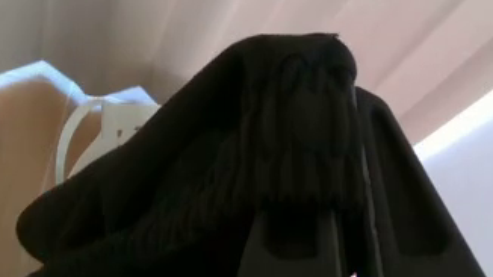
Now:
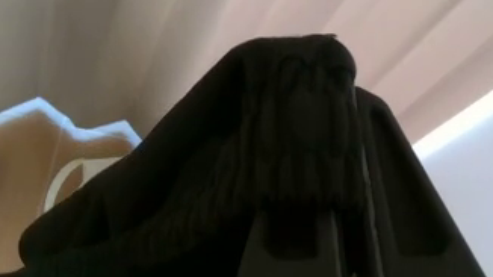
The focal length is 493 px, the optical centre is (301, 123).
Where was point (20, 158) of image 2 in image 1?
[22, 120]
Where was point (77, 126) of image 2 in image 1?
[86, 91]
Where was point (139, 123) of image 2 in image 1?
[155, 88]
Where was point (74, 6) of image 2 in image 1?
out of view
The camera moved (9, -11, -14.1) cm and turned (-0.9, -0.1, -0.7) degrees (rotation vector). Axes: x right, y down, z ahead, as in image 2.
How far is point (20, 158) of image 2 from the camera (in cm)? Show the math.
Match in image 1: (22, 120)
Lens distortion: small
Without the rotation = (22, 120) rotated by (0.9, 0.1, 0.7) degrees = (23, 109)
Disparity in y = 109 - 158 = -49 px
Pixels from centre = 109 - 123 = -14 px
Depth = (focal length * move down - pixels from centre * move ahead) / disparity = (493 * (-11) - (-14) * (-14.1)) / (-49) = (-5423 - 197.4) / (-49) = -5620.4 / (-49) = 114.7 cm
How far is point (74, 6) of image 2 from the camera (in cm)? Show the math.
Match in image 1: out of view, so can't triangulate
Estimated depth: about 90.7 cm
